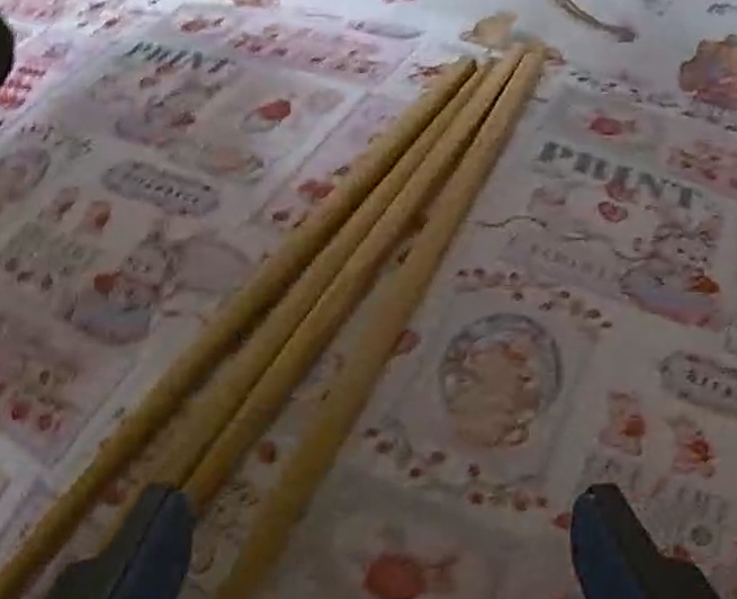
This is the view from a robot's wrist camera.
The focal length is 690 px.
1. Is point column 131, row 366 or point column 161, row 143 the nearer one? Answer in JSON.
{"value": "point column 131, row 366"}
2. Is point column 400, row 139 or point column 658, row 438 the nearer one? Answer in JSON.
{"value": "point column 658, row 438"}
3. Is point column 45, row 242 or point column 298, row 412 the nearer one? Answer in JSON.
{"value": "point column 298, row 412"}
4. Guess how far point column 494, row 479 is from the lens. [centimetres] Answer in JSON.
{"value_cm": 14.0}
5. How distant is point column 400, row 139 from point column 298, row 412, in centimetres? Answer in JSON.
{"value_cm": 9.5}
6. What distance separates point column 45, row 242 from point column 131, row 366, in centimetres? Answer in JSON.
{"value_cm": 6.0}
7. Find the real distance, not the image one, between point column 161, row 143 and point column 494, row 479. [centimetres] Answer in JSON.
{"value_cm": 15.4}
